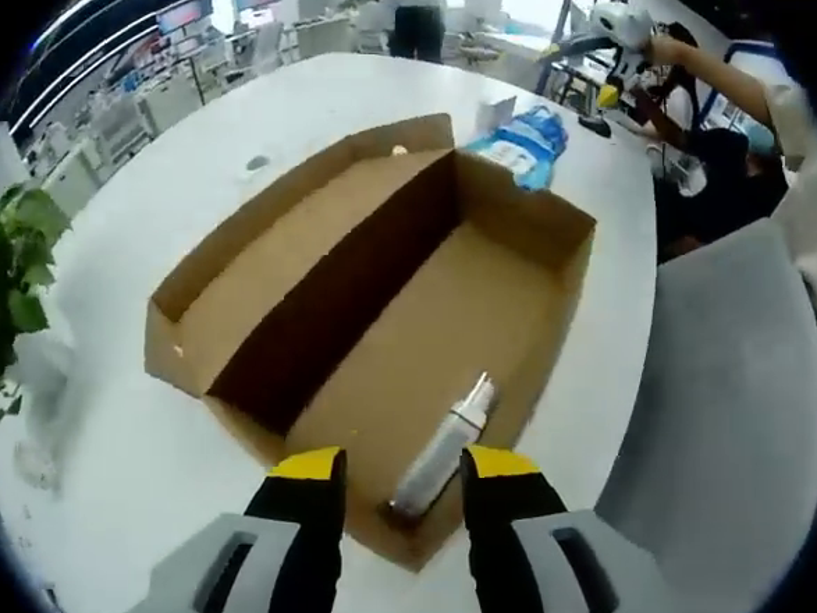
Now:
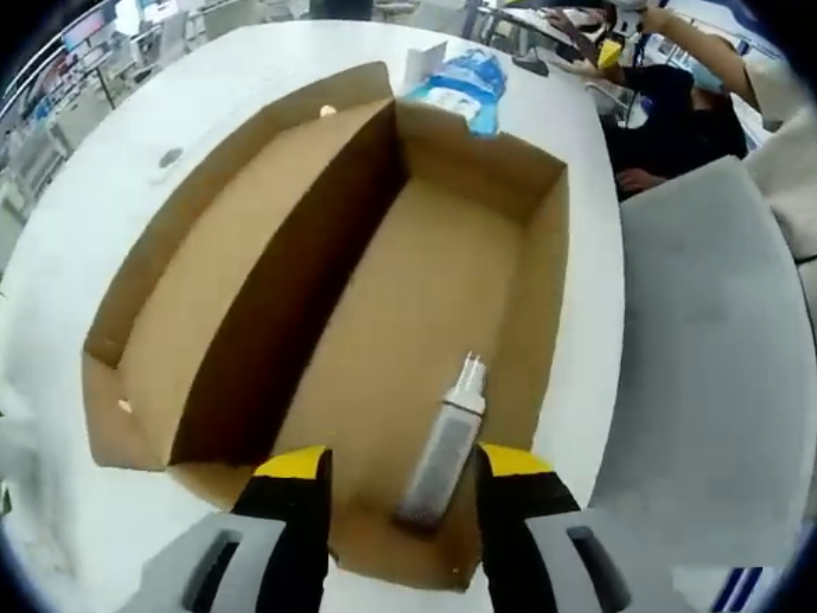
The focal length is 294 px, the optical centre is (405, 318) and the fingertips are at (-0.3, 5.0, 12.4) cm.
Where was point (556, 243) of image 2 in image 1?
[574, 288]
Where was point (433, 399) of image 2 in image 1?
[444, 410]
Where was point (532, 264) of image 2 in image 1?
[553, 306]
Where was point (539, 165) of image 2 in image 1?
[574, 220]
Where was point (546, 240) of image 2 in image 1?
[568, 285]
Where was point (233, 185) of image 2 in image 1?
[310, 200]
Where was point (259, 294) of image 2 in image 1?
[307, 298]
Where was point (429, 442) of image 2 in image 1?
[430, 444]
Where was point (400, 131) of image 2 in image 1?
[458, 178]
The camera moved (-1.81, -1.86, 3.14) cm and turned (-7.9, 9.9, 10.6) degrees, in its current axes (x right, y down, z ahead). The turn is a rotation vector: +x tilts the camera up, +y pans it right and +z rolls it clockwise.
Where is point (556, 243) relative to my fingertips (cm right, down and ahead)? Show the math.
In image 1: (574, 288)
Lens distortion: large, but it mostly cancels out here
Corrected for the turn = (574, 288) rotated by (7.9, -9.9, -10.6) degrees = (505, 225)
Disparity in x = 505 - 556 = -51 px
Pixels from centre = 505 - 405 = 100 px
Depth = (focal length · move right - pixels from centre · move ahead) / disparity = (294 · (-1.81) - 100 · 3.14) / (-51) = (-532.14 - 314) / (-51) = -846.14 / (-51) = 16.6 cm
Right of the camera ≈ 9.6 cm
Down from the camera ≈ -4.8 cm
Offset = (right, down, depth) - fingertips = (9.6, -4.8, 16.6) - (-0.3, 5.0, 12.4) = (9.9, -9.8, 4.2) cm
Between the fingers? no
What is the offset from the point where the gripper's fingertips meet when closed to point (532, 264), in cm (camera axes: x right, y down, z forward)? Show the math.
In image 1: (553, 306)
Lens distortion: too large to triangulate
Depth by eye ≈ 21.0 cm
Right of the camera ≈ 9.8 cm
Down from the camera ≈ -4.2 cm
Offset = (right, down, depth) - fingertips = (9.8, -4.2, 21.0) - (-0.3, 5.0, 12.4) = (10.1, -9.2, 8.6) cm
Between the fingers? no
